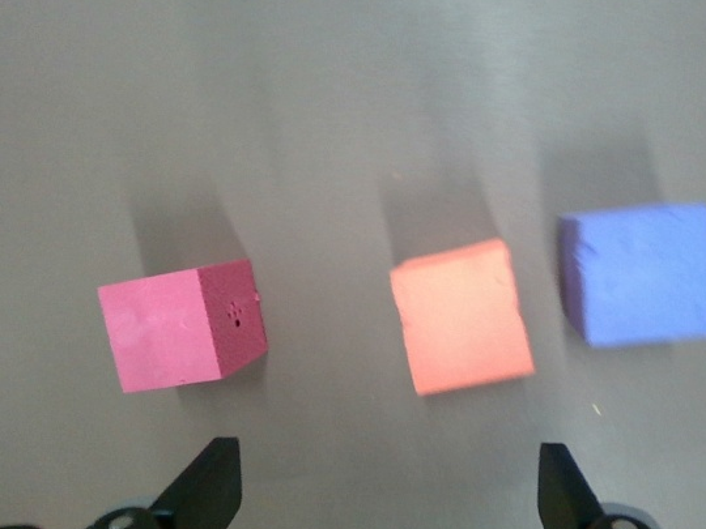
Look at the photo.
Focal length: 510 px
How far is the block @ (184, 327) laterally from where the fingertips are?
(1) right: 0.114 meters (2) left: 0.114 meters
(2)
Work out how far the gripper fingertips are from the purple-blue cube.
(1) 0.047 meters (2) 0.149 meters (3) 0.084 meters (4) 0.027 meters
(2)
What's the z-distance of the block @ (184, 327) from the camera?
(1) 0.518 meters (2) 0.370 meters (3) 0.725 meters (4) 0.264 meters
(4)
To point my fingers straight at the block @ (184, 327), up or down in my image?
(1) down (2) up
(2)
